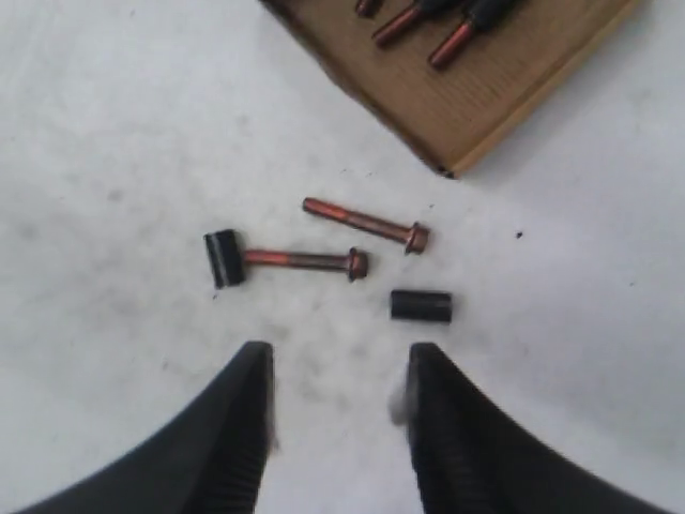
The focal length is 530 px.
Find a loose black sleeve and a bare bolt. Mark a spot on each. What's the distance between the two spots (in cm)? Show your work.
Loose black sleeve: at (420, 305), depth ≈ 29.1 cm
Bare bolt: at (364, 223), depth ≈ 29.8 cm
Offset across the image ≈ 5.5 cm
Depth offset = 29.8 − 29.1 = 0.7 cm
Straight-line distance = √(offset across the image² + depth offset²) = √(5.5² + 0.7²) = 5.5 cm
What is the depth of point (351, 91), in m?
0.28
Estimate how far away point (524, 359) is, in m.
0.30
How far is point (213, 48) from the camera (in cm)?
31.5
